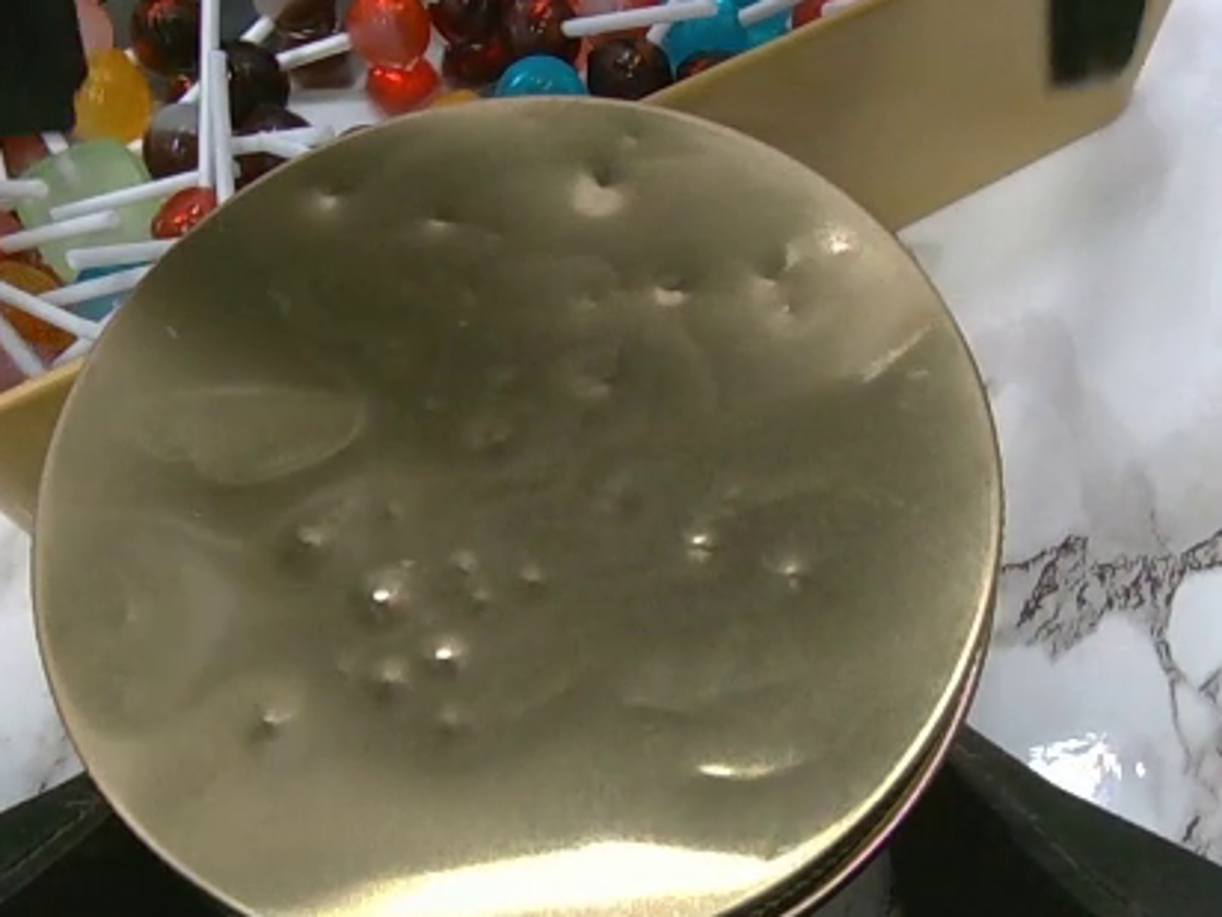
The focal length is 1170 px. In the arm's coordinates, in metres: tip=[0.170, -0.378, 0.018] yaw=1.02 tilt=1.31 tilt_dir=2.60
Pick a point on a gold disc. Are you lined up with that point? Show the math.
Gold disc: at (520, 505)
Going straight down, the gripper lands at: (581, 724)
Offset right in the picture ≈ 0.000 m
Offset up in the picture ≈ 0.000 m
Picture right, in the arm's axes = (cos(yaw), sin(yaw)) = (cos(1.02), sin(1.02)) = (0.523, 0.852)
Picture up, in the arm's axes = (-sin(yaw), cos(yaw)) = (-0.852, 0.523)
Move = offset right * picture right + offset up * picture up = 0.000 * (0.523, 0.852) + 0.000 * (-0.852, 0.523) = (0.000, 0.000) m
Goal = tip + move = (0.170, -0.378) + (0.000, 0.000) = (0.170, -0.378) m
Length of the move = sqrt(0.000^2 + 0.000^2) = 0.000 m
Lined up (within 0.02 m)? 0.000 < 0.02, so yes
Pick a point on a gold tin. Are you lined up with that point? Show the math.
Gold tin: at (995, 105)
Going straight down, the gripper lands at: (581, 724)
Offset right in the picture ≈ 0.061 m
Offset up in the picture ≈ 0.089 m
Picture right, in the arm's axes = (cos(yaw), sin(yaw)) = (cos(1.02), sin(1.02)) = (0.523, 0.852)
Picture up, in the arm's axes = (-sin(yaw), cos(yaw)) = (-0.852, 0.523)
Move = offset right * picture right + offset up * picture up = 0.061 * (0.523, 0.852) + 0.089 * (-0.852, 0.523) = (-0.044, 0.099) m
Goal = tip + move = (0.170, -0.378) + (-0.044, 0.099) = (0.126, -0.279) m
Length of the move = sqrt((-0.044)^2 + 0.099^2) = 0.108 m
Lined up (within 0.02 m)? 0.108 >= 0.02, so no
